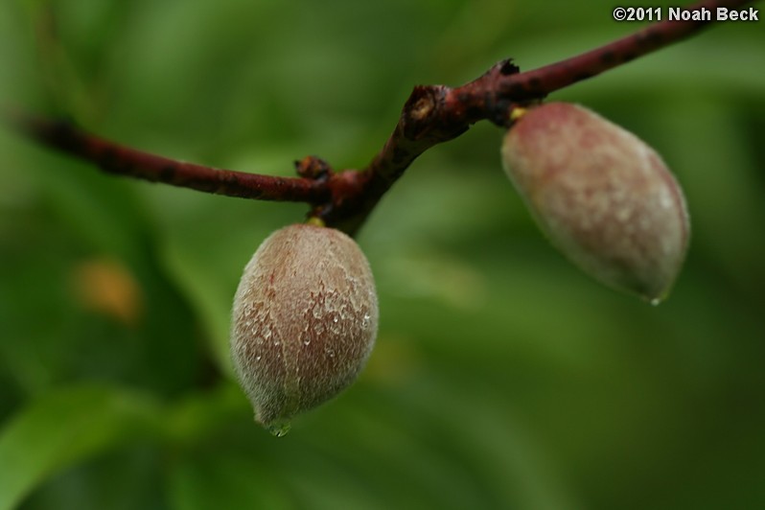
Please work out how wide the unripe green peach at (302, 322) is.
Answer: Just about 1.8 cm.
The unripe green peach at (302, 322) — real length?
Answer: I'd guess 2.7 cm.
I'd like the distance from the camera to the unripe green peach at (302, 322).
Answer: Looks like 18.6 cm.
